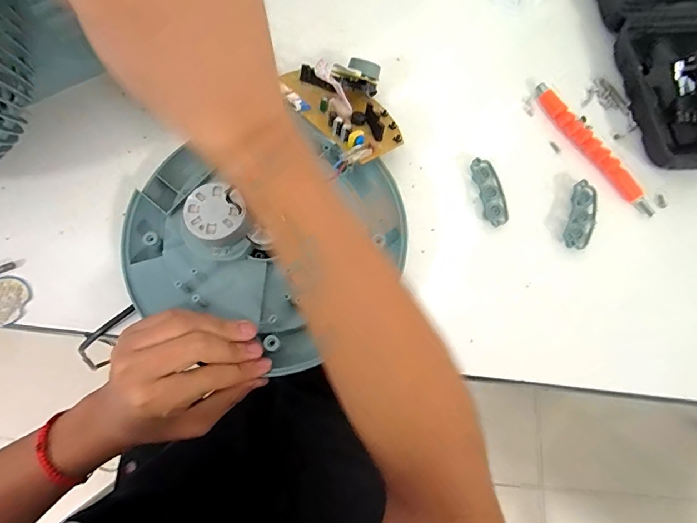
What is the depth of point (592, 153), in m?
0.41
